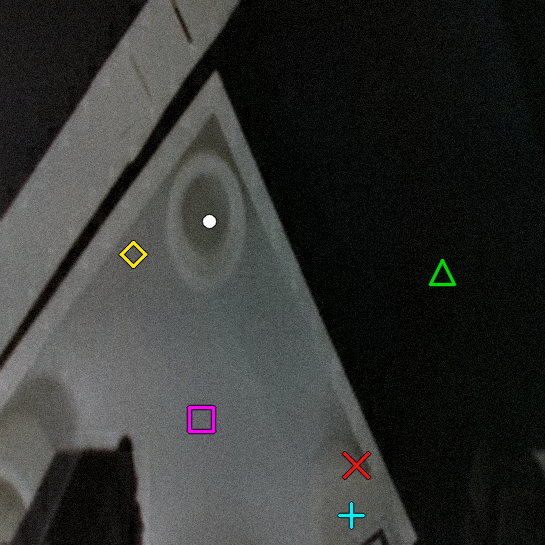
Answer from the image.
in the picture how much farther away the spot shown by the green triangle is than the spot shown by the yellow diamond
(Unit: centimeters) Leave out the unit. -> 3.3
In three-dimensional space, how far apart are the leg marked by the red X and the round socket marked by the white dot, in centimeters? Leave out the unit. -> 10.1
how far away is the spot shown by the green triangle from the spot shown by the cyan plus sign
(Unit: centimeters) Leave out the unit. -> 9.3
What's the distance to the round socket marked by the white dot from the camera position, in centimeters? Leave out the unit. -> 18.7
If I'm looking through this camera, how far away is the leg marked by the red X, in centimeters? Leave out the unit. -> 20.5
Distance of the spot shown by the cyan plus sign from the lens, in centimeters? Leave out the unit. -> 18.8
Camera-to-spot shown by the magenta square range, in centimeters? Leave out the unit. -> 20.8
